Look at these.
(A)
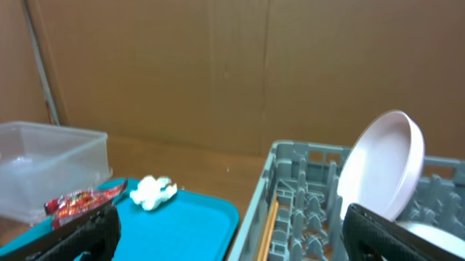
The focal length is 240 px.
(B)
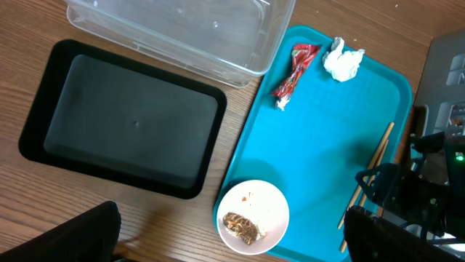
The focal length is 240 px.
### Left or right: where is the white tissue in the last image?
right

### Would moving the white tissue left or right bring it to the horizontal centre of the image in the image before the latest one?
right

